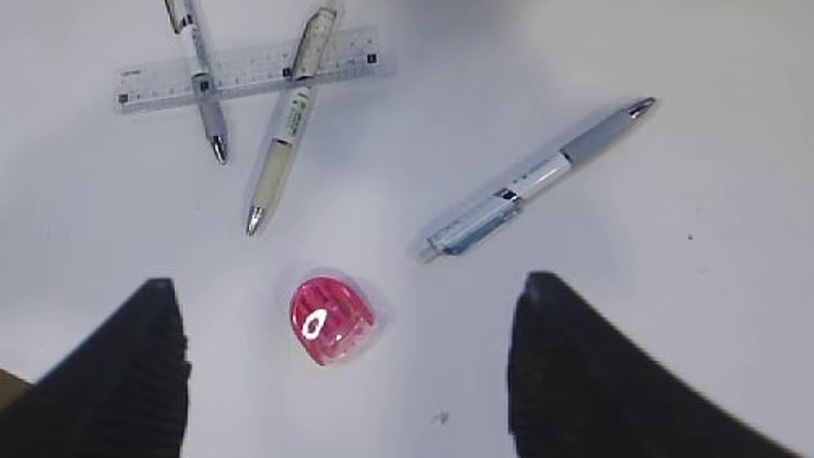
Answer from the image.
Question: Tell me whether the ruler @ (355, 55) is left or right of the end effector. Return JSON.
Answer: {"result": "right"}

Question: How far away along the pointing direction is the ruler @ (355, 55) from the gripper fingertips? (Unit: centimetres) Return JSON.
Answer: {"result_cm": 33.2}

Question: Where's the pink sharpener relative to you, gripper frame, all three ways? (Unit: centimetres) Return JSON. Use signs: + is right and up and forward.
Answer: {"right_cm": -0.2, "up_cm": -18.0, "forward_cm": 23.0}

